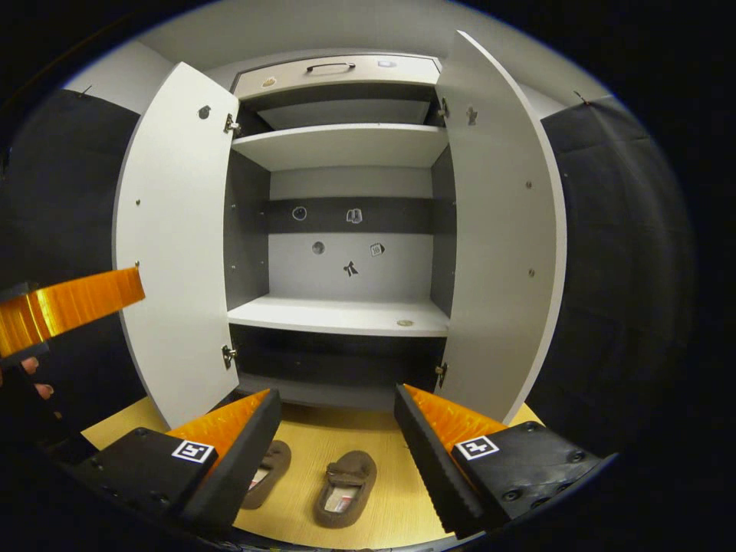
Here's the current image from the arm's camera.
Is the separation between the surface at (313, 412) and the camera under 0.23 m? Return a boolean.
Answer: False
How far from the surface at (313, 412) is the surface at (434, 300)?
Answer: 47.7 cm
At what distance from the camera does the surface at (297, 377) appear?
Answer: 54.1 cm
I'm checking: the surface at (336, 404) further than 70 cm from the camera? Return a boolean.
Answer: False
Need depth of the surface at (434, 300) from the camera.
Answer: 64.9 cm
